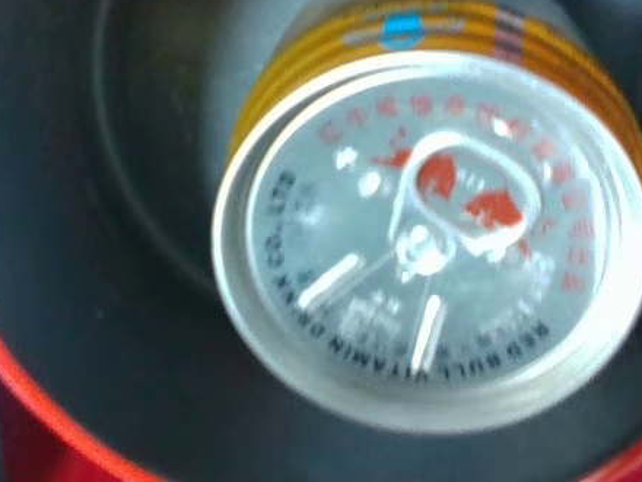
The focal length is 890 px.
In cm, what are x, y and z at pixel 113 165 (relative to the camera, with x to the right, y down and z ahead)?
(-5.2, -1.9, 22.0)

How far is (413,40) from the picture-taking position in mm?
114

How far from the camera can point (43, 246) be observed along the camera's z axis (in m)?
0.190

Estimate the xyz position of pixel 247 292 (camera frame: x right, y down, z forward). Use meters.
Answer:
(-0.011, 0.008, 0.132)

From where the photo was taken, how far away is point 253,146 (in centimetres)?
12.1

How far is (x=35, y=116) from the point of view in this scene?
0.188m

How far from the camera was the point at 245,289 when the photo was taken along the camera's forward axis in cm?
13.2

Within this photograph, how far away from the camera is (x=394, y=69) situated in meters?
0.114

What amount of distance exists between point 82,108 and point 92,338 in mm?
55

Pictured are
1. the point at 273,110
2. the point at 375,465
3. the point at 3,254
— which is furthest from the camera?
the point at 375,465

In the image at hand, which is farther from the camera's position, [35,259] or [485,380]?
[35,259]

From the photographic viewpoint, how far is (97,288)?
0.204 m

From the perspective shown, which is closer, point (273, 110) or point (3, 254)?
point (273, 110)

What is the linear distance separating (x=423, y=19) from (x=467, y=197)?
25mm

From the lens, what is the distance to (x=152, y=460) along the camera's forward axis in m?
0.185

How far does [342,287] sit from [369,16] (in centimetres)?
3.9

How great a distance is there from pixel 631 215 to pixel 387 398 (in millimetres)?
45

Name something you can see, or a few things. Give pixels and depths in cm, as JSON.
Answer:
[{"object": "pot", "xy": [32, 238], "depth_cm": 18.7}, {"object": "can", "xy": [434, 292], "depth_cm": 13.1}]
